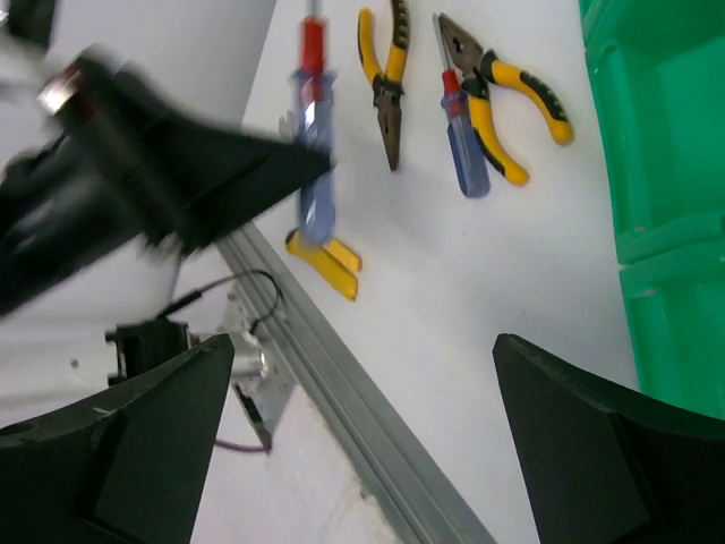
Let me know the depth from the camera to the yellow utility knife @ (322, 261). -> ~0.463 m
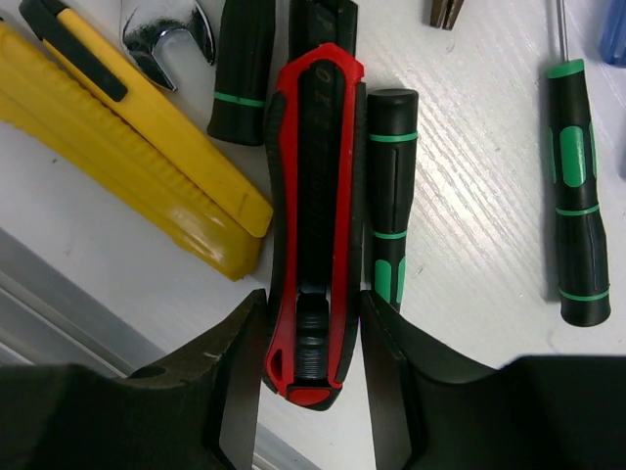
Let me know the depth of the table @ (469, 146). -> ~0.135 m
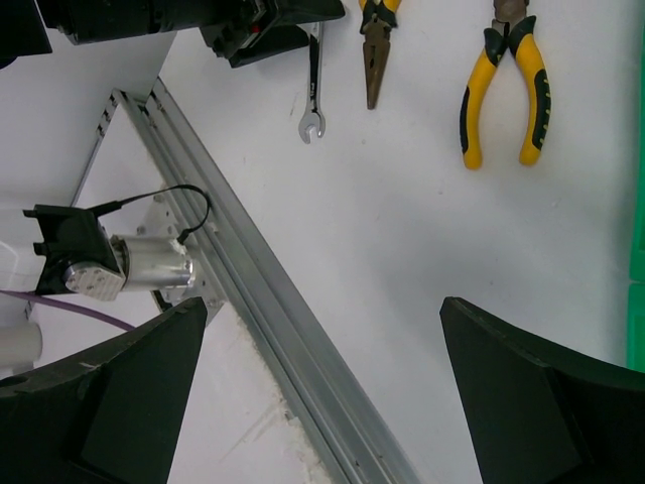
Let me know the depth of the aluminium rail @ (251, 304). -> ~0.430 m
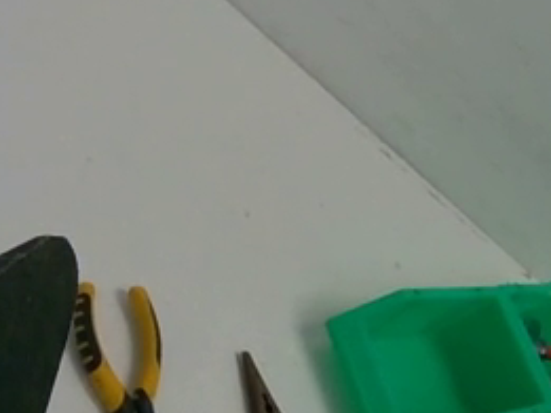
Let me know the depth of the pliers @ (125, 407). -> ~0.511 m
